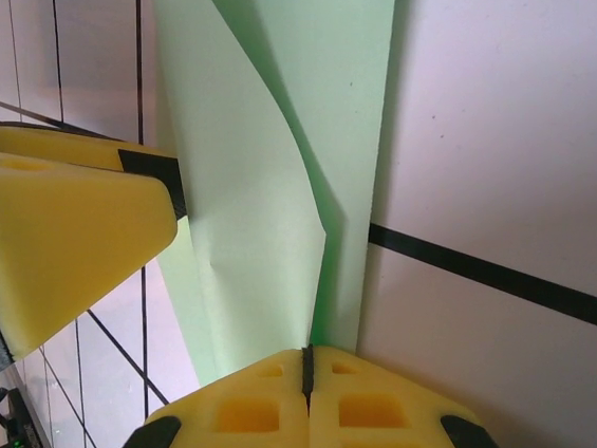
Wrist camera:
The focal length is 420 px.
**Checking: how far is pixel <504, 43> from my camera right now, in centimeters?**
The camera is separated from pixel <504, 43> by 6.1 cm.

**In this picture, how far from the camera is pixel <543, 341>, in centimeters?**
From the lens, pixel <543, 341> is about 6.3 cm away.

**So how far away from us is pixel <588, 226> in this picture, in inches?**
The range from the camera to pixel <588, 226> is 2.2 in.

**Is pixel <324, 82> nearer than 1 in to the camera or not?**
no

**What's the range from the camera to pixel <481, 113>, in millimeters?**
The depth of pixel <481, 113> is 65 mm.

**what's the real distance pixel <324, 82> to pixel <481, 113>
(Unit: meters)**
The distance separating pixel <324, 82> and pixel <481, 113> is roughly 0.034 m.

